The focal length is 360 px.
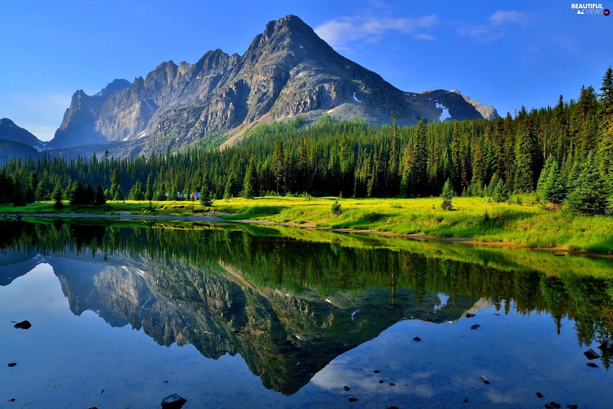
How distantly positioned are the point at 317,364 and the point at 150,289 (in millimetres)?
12575

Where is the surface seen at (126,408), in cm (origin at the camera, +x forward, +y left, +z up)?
(796, 403, -457)

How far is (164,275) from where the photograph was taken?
22.6 metres

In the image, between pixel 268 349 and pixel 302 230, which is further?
pixel 302 230

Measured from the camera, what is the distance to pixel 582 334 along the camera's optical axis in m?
13.1

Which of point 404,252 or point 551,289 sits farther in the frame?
point 404,252

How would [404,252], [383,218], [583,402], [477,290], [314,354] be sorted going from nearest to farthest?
[583,402], [314,354], [477,290], [404,252], [383,218]

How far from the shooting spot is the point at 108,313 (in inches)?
590

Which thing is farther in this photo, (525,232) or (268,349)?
(525,232)

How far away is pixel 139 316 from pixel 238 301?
4.14m

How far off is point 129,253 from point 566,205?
45990 mm

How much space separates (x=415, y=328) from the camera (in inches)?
537

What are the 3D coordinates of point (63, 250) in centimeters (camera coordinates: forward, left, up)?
(3197, 2182, -417)

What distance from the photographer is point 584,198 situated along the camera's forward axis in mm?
38031

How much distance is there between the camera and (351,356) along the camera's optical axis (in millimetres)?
10977

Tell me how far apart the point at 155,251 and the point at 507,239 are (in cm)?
3609

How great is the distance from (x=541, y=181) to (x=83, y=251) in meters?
76.1

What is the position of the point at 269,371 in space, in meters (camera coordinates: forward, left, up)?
(9.86, 1.01, -4.63)

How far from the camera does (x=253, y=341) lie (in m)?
11.9

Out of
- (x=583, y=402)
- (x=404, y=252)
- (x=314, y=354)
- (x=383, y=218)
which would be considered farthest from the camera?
(x=383, y=218)

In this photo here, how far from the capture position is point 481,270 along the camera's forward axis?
24719 mm

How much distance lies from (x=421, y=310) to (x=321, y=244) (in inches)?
912

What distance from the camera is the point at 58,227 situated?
56.0 m
